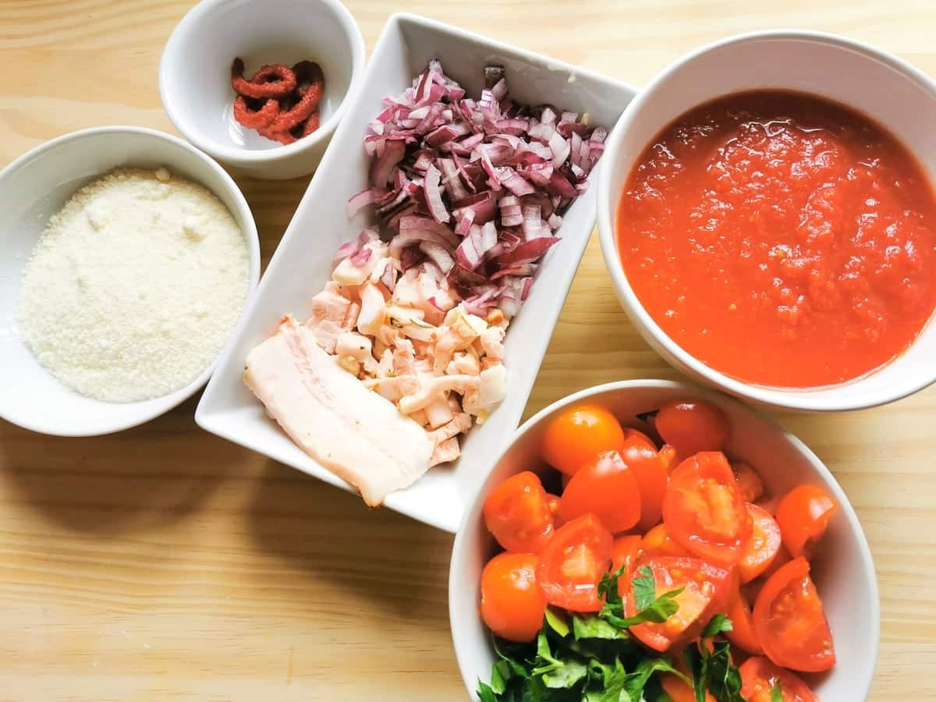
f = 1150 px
Which is closer to where the photo was taken from, the point at <338, 211> or the halved cherry tomato @ <794, 621>? Reply in plain English.
Of the point at <338, 211> and the halved cherry tomato @ <794, 621>, the lower depth value goes to the halved cherry tomato @ <794, 621>.

What is the Euclidean distance between the halved cherry tomato @ <794, 621> and the grated parmesan cheese @ <134, 286>? Roughly is fine. Reply in plain English.
The distance from the halved cherry tomato @ <794, 621> to the grated parmesan cheese @ <134, 286> is 29 cm.

At what distance from the camera does the grated parmesan cheese @ <134, 286> appear? Roughly is fine. Reply in plain English.
The grated parmesan cheese @ <134, 286> lies at roughly 48 cm from the camera.

Tell me how far into the scene the white bowl @ <334, 228> sits, measured from the camera. Roughly is fine. Reply in plain English.
Along the camera's viewing axis, the white bowl @ <334, 228> is 49 cm out.

Taking depth into account, what's the distance between the white bowl @ <334, 228> and the point at <407, 208>? Roughly is fine. Reply in plain English.
distance from the white bowl @ <334, 228> to the point at <407, 208> is roughly 3 cm

Given the point at <47, 455> and the point at <775, 92>, return the one closer to the camera. Reply in plain English.
Between the point at <47, 455> and the point at <775, 92>, the lens is nearest to the point at <775, 92>.

